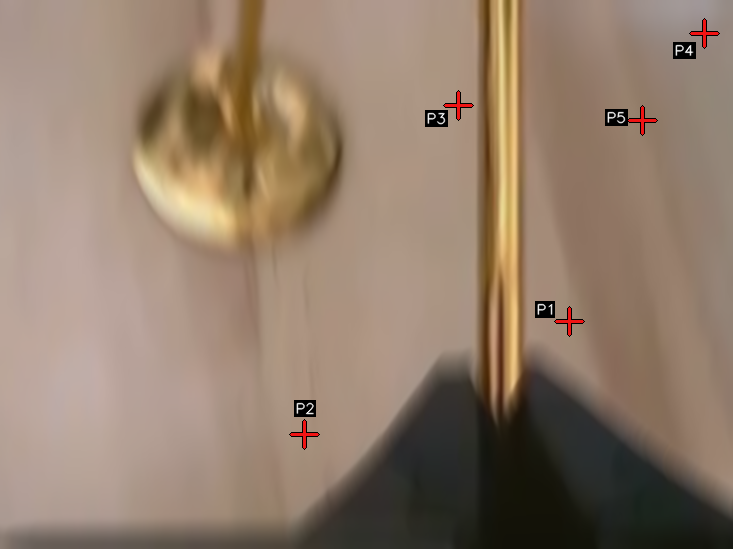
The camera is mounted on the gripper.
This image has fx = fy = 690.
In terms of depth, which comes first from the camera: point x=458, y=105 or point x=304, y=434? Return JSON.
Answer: {"result": "point x=304, y=434"}
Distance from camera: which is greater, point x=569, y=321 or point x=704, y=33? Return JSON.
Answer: {"result": "point x=704, y=33"}
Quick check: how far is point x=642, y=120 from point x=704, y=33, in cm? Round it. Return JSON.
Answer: {"result_cm": 6}
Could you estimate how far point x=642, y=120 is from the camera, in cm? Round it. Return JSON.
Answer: {"result_cm": 27}
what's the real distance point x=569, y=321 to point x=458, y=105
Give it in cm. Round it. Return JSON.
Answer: {"result_cm": 9}
